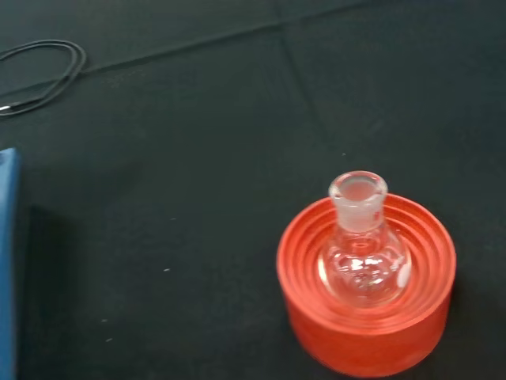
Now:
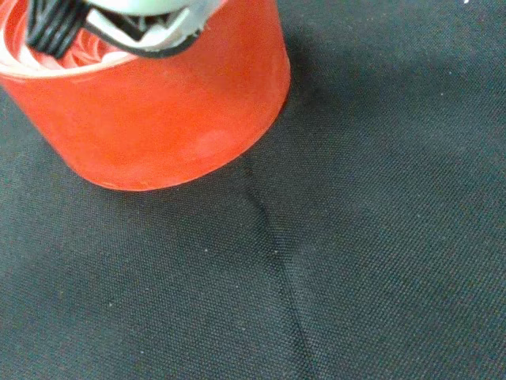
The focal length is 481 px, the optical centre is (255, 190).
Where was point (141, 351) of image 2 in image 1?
out of view
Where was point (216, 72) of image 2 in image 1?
[429, 328]
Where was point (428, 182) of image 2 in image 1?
out of view
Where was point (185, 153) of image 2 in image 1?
[397, 363]
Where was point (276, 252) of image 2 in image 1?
out of view
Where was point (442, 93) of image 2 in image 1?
out of view
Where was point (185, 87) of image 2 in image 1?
[413, 337]
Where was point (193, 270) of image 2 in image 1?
out of view
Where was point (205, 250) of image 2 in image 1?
out of view
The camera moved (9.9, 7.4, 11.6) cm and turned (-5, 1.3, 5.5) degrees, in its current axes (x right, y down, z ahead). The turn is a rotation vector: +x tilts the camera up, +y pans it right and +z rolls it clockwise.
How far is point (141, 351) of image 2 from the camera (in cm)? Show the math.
Match in image 1: out of view, so can't triangulate
Depth ≈ 12.9 cm
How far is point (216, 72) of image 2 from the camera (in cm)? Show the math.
Match in image 1: (429, 328)
Lens distortion: small
Without the rotation = (429, 328) rotated by (5, -1.3, -5.5) degrees = (424, 267)
Parallax in x = 424 - 216 = 208 px
Pixels from centre = 424 - 255 = 169 px
Depth = (focal length · move right - pixels from centre · move ahead) / parallax = (481 · 9.9 - 169 · 11.6) / 208 = (4761.9 - 1960.4) / 208 = 2801.5 / 208 = 13.5 cm
